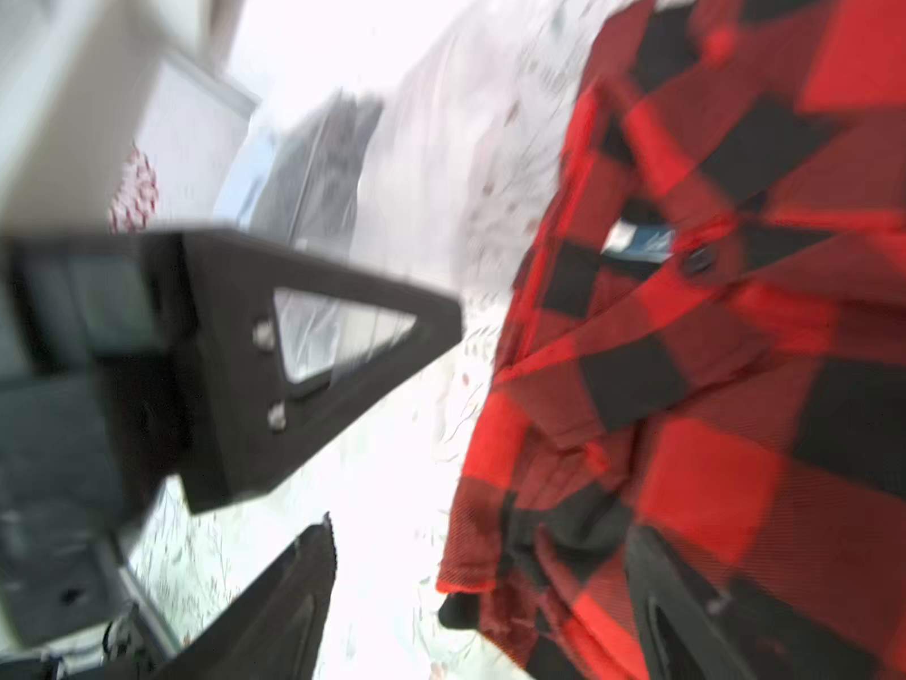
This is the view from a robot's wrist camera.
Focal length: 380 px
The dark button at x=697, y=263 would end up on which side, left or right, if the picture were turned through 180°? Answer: left
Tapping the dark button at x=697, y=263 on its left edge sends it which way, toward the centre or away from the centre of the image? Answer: away from the centre
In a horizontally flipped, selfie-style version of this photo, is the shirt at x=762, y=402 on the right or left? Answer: left
